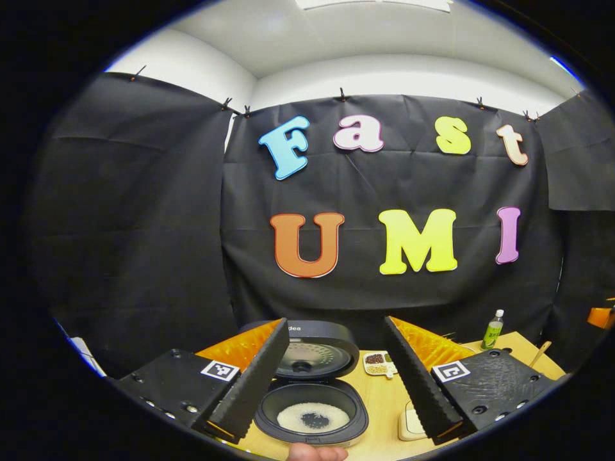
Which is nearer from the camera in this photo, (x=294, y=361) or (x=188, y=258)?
(x=294, y=361)

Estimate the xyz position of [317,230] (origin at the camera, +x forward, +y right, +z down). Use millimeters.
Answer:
(845, 41, 2)

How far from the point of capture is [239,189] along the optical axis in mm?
944

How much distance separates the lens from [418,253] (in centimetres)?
71.3

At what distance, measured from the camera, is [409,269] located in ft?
2.360

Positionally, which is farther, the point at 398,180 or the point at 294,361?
the point at 398,180

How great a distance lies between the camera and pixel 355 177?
2.664 ft

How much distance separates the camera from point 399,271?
0.729m

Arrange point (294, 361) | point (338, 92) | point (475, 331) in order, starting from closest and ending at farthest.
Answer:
point (294, 361)
point (475, 331)
point (338, 92)

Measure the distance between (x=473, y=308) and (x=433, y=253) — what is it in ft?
1.153

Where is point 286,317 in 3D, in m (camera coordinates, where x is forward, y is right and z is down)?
(0.827, -0.108, 0.431)

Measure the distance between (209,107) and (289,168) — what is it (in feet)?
2.021

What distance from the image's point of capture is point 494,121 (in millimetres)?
551

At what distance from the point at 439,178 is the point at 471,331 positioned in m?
0.786

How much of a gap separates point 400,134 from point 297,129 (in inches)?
19.49

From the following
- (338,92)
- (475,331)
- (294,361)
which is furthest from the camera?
(338,92)

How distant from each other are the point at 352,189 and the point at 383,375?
79.9 centimetres

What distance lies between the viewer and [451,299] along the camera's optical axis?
632 mm

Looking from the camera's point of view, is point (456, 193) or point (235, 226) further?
point (235, 226)

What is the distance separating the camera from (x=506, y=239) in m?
0.545

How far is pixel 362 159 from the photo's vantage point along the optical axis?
2.641 ft

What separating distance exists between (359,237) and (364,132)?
53.9 cm

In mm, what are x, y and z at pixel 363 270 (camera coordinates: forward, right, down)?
(771, 218, 181)
